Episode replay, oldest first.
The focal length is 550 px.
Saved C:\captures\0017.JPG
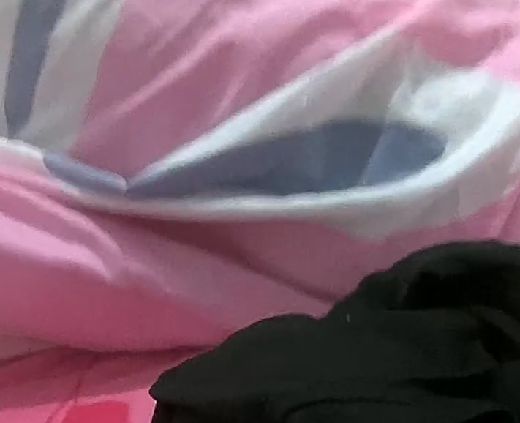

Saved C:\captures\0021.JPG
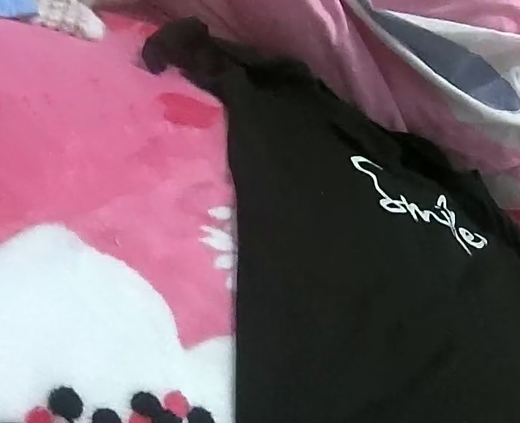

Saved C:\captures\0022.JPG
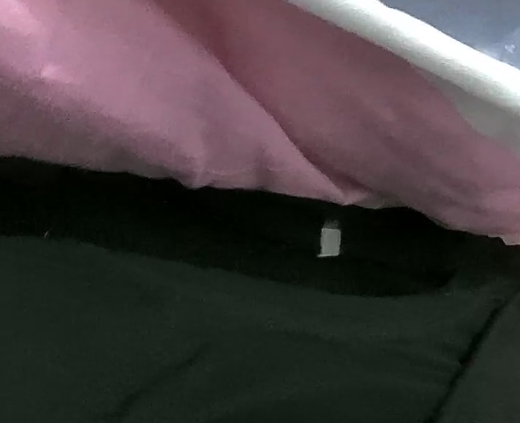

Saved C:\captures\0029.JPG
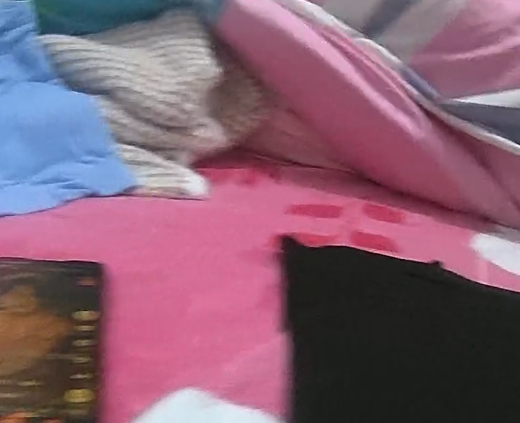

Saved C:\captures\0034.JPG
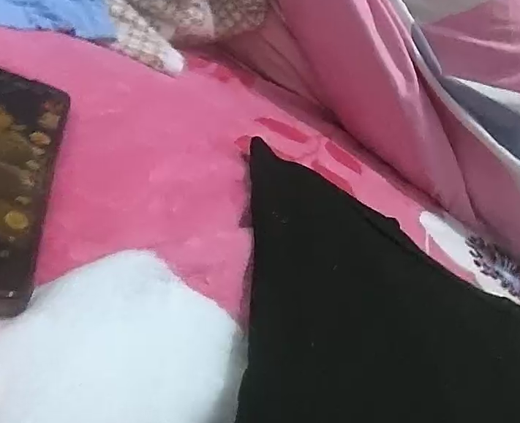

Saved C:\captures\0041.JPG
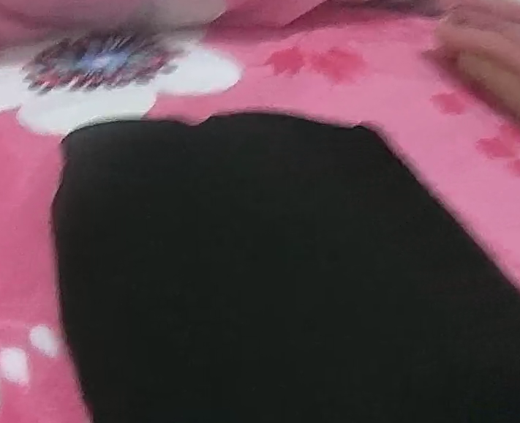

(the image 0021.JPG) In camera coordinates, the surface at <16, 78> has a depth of 31 centimeters.
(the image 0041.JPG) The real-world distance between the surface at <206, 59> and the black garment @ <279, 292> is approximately 32 centimeters.
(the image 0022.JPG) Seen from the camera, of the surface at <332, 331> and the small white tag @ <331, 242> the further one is the small white tag @ <331, 242>.
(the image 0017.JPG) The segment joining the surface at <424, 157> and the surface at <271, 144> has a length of 10 centimeters.
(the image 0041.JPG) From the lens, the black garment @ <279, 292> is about 22 centimeters away.
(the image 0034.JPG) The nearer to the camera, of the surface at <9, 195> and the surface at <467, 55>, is the surface at <9, 195>.
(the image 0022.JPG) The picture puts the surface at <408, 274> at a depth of 25 centimeters.
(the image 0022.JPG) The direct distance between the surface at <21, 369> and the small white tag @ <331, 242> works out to 14 centimeters.
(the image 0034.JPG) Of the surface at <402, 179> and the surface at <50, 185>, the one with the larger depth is the surface at <402, 179>.
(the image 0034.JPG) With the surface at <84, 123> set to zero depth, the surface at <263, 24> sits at 29 centimeters.
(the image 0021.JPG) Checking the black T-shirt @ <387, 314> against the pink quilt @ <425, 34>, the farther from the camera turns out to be the pink quilt.
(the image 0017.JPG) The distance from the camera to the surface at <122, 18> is 34 centimeters.
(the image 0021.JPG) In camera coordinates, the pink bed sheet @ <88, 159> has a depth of 27 centimeters.
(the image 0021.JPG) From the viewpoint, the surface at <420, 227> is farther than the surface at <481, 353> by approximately 14 centimeters.
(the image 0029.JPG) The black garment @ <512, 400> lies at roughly 27 centimeters from the camera.
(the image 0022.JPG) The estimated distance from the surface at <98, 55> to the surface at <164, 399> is 11 centimeters.
